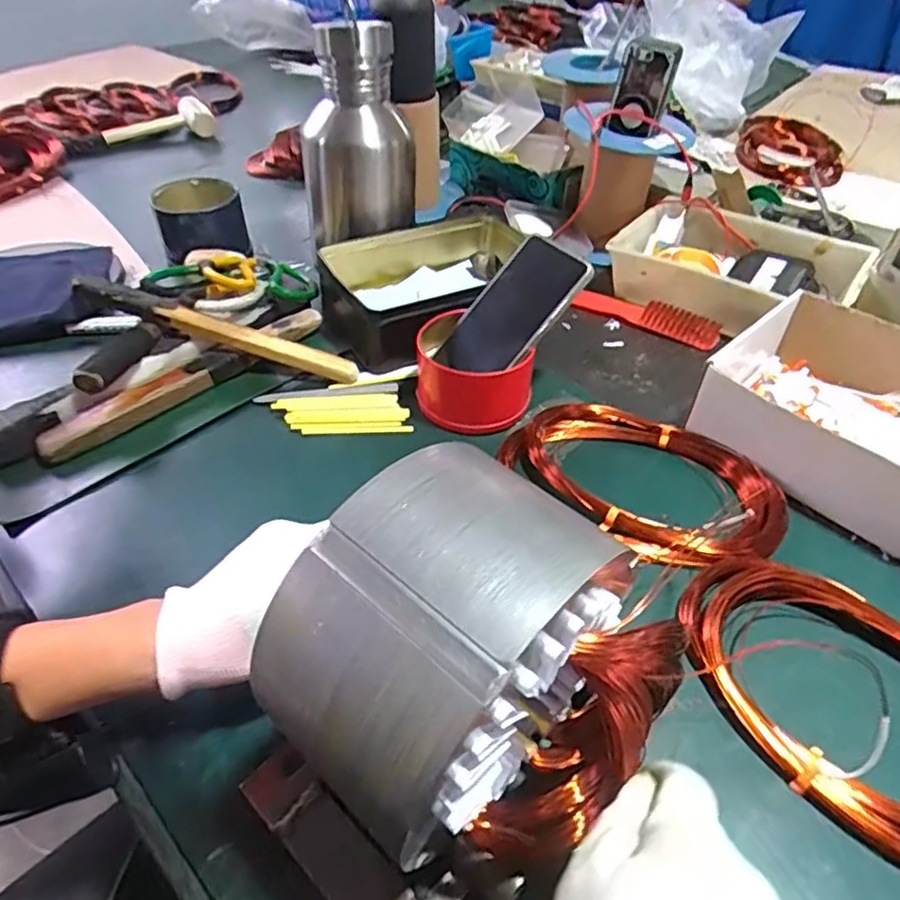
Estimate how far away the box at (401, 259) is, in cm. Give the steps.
Opposite edges: (319, 285), (520, 241)
Actual span ≈ 21.8 cm
Apparent span = √((520 − 319)² + (285 − 241)²) = 206 px
Focal length ≈ 640 px
Depth = focal length × actual span / apparent span = 640 × 21.8 / 206 = 67.7 cm
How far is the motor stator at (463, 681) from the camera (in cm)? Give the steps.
Opposite edges: (584, 516), (350, 816)
Actual span ≈ 15.7 cm
Apparent span = √((584 − 350)² + (816 − 516)²) = 380 px
Depth = focal length × actual span / apparent span = 640 × 15.7 / 380 = 26.4 cm
